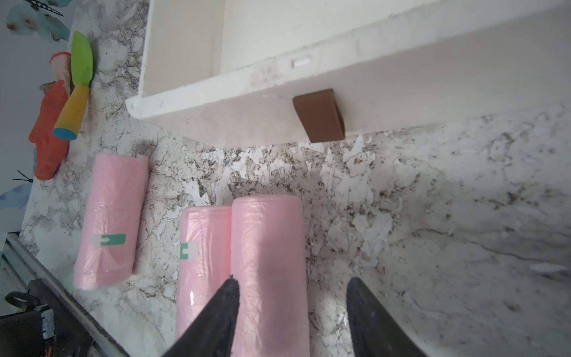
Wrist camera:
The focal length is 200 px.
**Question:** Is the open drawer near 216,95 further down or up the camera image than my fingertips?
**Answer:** up

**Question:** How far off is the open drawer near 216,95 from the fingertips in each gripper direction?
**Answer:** left: 1.5 inches, up: 3.0 inches, forward: 1.8 inches

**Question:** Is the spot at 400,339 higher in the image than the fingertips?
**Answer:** no

